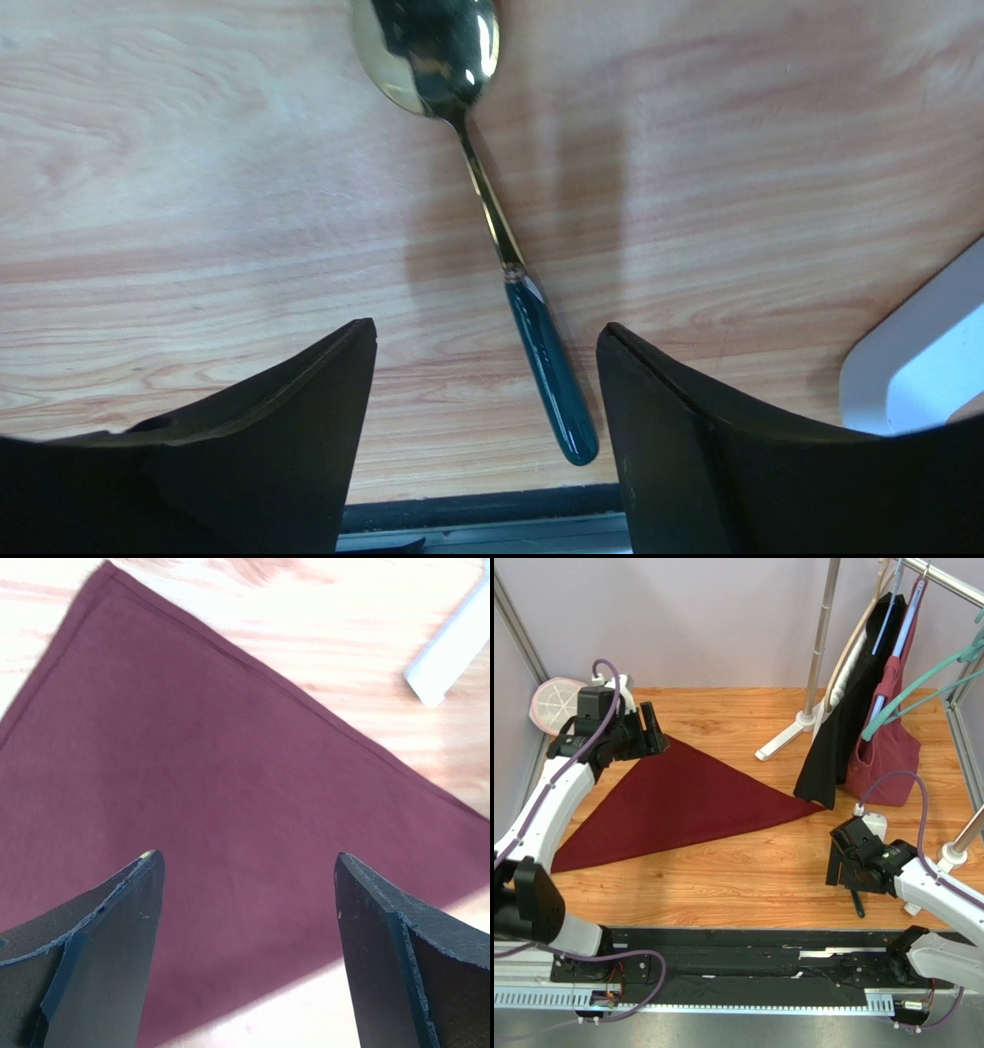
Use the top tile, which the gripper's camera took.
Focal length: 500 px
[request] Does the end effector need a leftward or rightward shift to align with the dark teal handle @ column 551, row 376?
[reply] right
